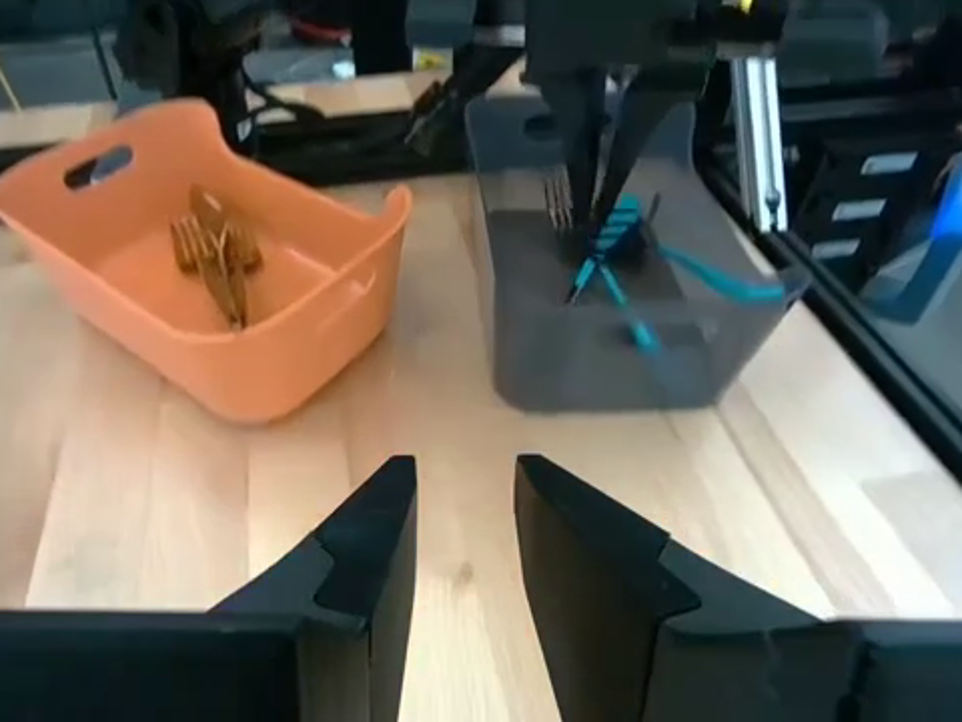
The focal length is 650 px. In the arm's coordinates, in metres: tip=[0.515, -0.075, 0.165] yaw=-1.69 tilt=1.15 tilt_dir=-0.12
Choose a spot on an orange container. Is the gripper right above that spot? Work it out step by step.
Orange container: pixel (207, 253)
Spot straight below the gripper: below the picture
Gap right in the picture ≈ -0.132 m
Gap up in the picture ≈ 0.268 m
Picture right, in the arm's axes = (cos(yaw), sin(yaw)) = (cos(-1.69), sin(-1.69)) = (-0.119, -0.993)
Picture up, in the arm's axes = (-sin(yaw), cos(yaw)) = (0.993, -0.119)
Move = gap right × picture right + gap up × picture up = -0.132 × (-0.119, -0.993) + 0.268 × (0.993, -0.119) = (0.282, 0.099) m
New position = tip + move = (0.515, -0.075) + (0.282, 0.099) = (0.797, 0.024) m
Length of the move = √(0.282² + 0.099²) = 0.299 m
Lined up (within 0.02 m)? 0.299 ≥ 0.02, so no
